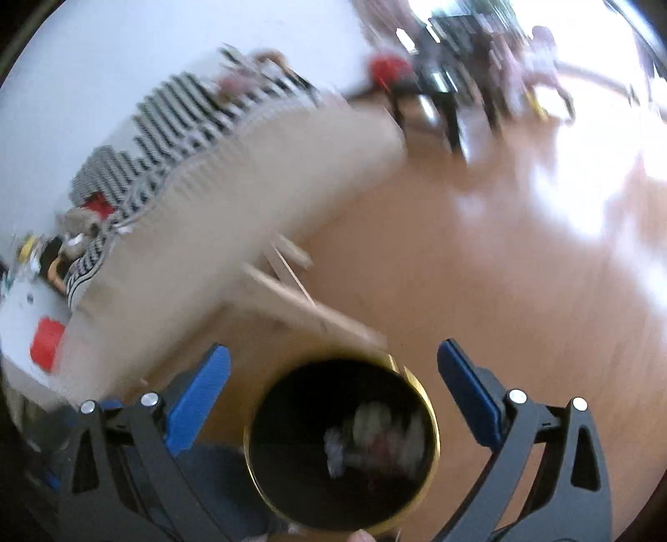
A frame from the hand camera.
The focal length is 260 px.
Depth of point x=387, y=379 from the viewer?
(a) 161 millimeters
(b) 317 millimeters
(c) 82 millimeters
b
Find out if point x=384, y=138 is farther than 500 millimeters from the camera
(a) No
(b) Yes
a
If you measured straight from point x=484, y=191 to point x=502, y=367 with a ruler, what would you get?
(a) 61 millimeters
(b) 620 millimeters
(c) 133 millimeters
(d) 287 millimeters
b
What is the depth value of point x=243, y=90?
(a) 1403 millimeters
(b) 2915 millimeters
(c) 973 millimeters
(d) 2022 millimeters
c
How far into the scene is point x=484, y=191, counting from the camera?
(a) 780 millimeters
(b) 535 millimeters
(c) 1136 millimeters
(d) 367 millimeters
a
